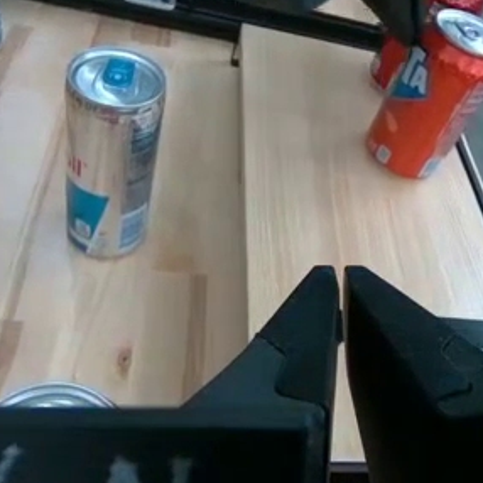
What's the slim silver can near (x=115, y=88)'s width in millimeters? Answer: 48
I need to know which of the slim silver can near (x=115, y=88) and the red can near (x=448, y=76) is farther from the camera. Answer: red can
